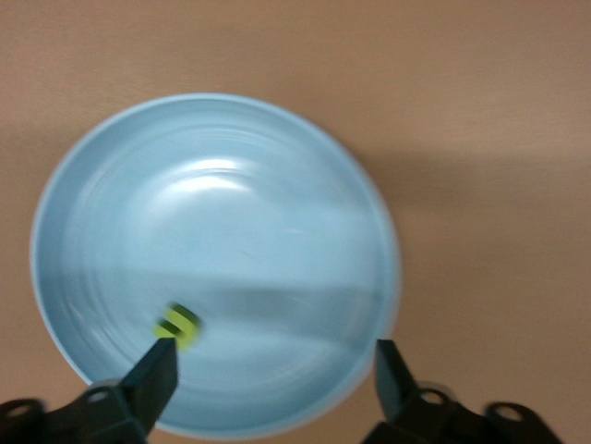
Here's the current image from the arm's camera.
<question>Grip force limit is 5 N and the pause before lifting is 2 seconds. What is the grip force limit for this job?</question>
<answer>The grip force limit is 5 N.</answer>
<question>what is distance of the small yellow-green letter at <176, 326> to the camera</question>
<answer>22.2 centimeters.</answer>
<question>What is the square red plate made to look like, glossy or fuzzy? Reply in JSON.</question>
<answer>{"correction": "The plate is round and light blue, not square and red", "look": "glossy"}</answer>
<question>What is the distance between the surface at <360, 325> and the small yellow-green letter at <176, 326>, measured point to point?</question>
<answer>11.3 centimeters.</answer>
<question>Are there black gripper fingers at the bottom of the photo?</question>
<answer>Yes, two black gripper fingers reach in from the bottom edge.</answer>
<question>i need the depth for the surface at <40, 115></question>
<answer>20.2 centimeters.</answer>
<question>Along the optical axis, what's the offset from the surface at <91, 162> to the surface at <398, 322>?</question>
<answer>4.3 centimeters.</answer>
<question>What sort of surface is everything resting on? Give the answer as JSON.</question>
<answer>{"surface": "a plain, flat tan or light brown surface"}</answer>
